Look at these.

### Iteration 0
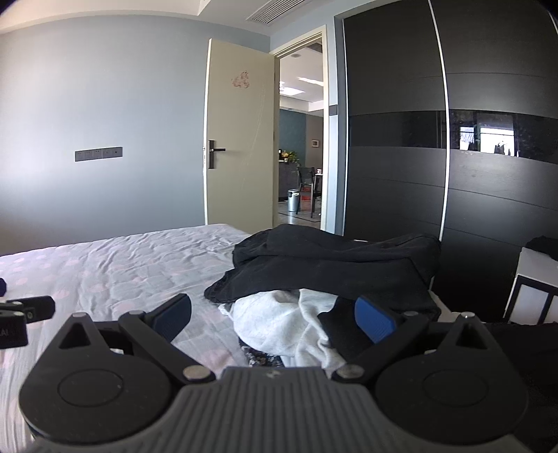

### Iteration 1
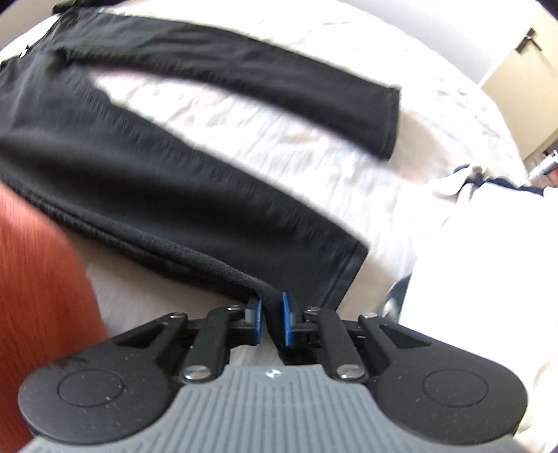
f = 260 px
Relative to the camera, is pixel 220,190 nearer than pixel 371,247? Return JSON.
{"result": true}
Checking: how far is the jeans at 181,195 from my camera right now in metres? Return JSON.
{"result_m": 0.20}
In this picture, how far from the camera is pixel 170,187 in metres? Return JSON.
{"result_m": 0.20}
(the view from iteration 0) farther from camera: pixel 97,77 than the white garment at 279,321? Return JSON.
{"result": true}
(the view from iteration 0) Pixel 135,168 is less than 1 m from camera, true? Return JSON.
{"result": false}
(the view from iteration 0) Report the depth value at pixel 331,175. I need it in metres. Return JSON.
{"result_m": 1.99}
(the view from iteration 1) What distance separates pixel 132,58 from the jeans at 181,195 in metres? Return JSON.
{"result_m": 0.29}
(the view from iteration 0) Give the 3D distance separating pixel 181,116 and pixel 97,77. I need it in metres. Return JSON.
{"result_m": 0.89}
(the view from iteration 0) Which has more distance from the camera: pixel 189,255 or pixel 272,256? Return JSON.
{"result": "pixel 189,255"}
